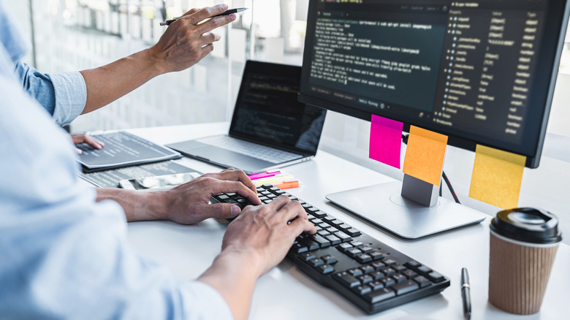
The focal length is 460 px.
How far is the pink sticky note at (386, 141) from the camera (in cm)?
88.5
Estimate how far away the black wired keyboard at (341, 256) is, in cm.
61.5
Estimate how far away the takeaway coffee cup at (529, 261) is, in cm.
54.0
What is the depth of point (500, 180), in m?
0.680
